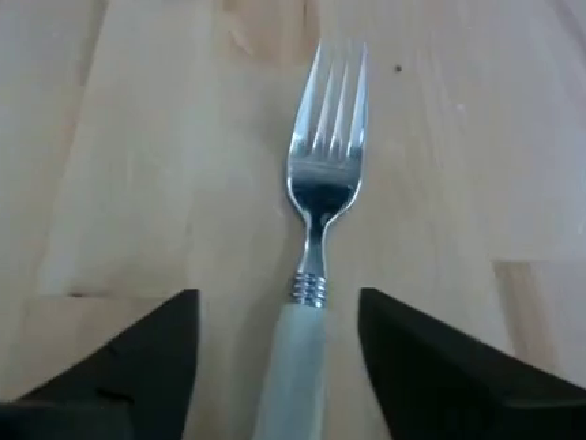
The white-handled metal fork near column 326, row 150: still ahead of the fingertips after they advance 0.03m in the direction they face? yes
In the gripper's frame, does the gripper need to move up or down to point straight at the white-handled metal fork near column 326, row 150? The gripper should go up.
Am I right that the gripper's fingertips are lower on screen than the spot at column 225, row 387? No.
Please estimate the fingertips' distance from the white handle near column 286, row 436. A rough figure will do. It's 3cm.
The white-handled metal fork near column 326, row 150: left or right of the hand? Pretty sure it's right.
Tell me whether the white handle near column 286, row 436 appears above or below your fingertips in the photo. In the photo, the white handle near column 286, row 436 is below the fingertips.
